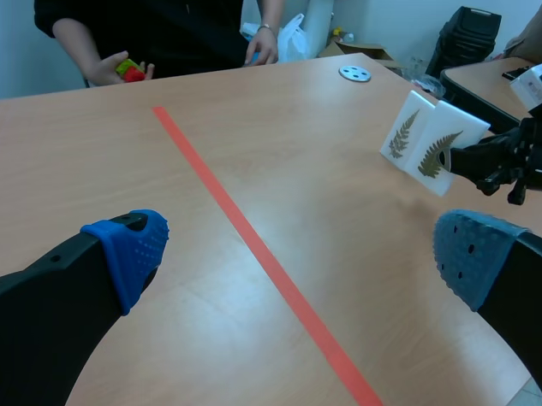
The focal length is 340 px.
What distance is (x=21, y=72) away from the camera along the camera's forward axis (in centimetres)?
88.8

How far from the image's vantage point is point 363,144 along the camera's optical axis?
563 millimetres

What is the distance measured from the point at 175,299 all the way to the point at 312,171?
26.8 centimetres

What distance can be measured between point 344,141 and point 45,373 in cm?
54.0

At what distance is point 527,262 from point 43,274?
0.108 meters

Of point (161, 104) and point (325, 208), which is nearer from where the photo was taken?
point (325, 208)

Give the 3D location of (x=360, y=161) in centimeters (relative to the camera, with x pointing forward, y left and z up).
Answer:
(53.0, -14.1, 6.5)

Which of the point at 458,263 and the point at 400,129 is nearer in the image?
the point at 458,263

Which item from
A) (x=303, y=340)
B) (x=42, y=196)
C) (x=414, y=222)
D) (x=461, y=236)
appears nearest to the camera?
(x=461, y=236)

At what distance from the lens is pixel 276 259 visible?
0.383m

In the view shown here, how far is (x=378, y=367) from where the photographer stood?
0.316 meters

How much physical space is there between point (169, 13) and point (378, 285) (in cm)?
72.9

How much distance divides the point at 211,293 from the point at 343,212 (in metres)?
0.206

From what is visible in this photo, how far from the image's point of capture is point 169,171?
0.455 meters

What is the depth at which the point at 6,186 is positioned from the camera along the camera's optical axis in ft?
1.307

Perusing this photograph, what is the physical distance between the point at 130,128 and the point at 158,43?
39.5 cm

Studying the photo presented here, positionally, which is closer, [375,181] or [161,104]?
[375,181]

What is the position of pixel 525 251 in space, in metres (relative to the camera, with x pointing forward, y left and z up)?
(0.079, -0.061, -0.012)

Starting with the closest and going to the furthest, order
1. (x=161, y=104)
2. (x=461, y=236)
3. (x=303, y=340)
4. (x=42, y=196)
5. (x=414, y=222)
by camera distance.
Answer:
1. (x=461, y=236)
2. (x=303, y=340)
3. (x=42, y=196)
4. (x=414, y=222)
5. (x=161, y=104)

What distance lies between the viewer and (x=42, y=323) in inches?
2.67

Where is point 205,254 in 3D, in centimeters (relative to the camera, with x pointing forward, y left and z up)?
(37.4, 7.2, -5.7)

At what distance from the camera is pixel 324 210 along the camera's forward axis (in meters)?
0.446

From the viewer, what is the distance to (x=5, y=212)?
1.228ft
